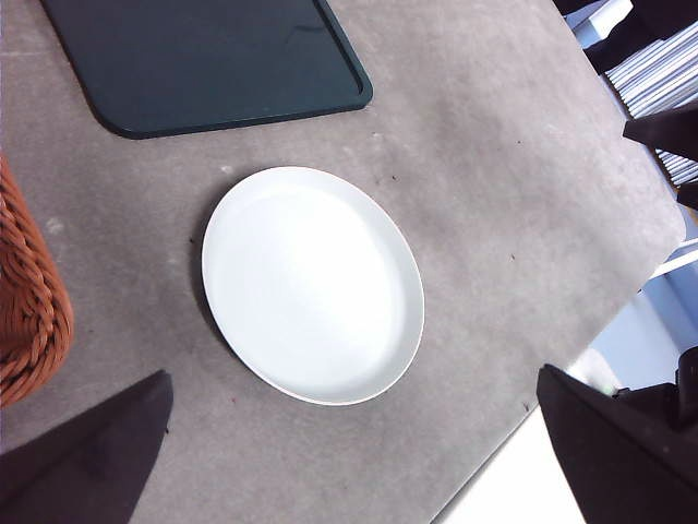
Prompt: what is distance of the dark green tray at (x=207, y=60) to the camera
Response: 403 millimetres.

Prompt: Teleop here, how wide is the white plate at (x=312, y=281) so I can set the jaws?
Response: 186 millimetres.

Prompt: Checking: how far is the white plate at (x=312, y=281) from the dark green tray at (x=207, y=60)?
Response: 200 millimetres.

